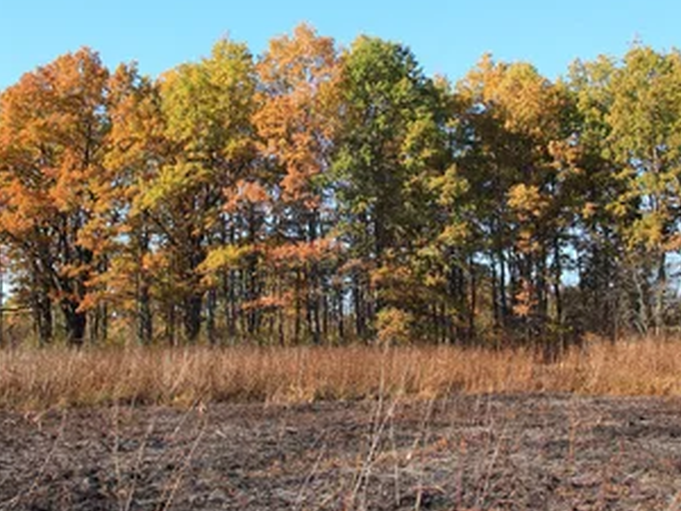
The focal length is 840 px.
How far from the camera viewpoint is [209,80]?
2656 centimetres

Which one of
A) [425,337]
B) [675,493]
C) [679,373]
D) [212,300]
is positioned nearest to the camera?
[675,493]

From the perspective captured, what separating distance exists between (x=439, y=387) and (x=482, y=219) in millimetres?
18109

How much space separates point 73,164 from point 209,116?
17.1 ft

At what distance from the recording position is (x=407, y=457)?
620 centimetres

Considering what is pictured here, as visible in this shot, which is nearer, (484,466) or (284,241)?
(484,466)

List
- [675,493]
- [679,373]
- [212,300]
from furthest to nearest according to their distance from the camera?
[212,300] → [679,373] → [675,493]

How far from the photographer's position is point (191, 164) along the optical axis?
966 inches

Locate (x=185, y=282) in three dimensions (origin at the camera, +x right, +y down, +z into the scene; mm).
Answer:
(-4788, 810, 25814)

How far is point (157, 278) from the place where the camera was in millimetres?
25696

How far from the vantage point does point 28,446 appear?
6.85 m

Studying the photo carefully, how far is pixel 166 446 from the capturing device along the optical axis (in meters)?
6.99

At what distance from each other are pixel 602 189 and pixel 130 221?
17.0m

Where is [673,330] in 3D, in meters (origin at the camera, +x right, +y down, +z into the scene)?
(10.65, 2.36, 27.26)

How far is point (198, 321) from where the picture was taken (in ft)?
92.3

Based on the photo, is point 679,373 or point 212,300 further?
point 212,300

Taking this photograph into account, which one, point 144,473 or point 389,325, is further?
point 389,325

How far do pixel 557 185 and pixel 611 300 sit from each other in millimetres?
4962

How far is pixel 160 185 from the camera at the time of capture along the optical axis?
80.2 feet

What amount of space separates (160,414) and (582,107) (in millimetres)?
25900

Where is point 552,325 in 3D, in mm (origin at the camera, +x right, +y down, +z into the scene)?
(7389, 2409, 29577)

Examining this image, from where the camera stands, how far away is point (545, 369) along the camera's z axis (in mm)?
14193

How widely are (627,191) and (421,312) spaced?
9.74 metres
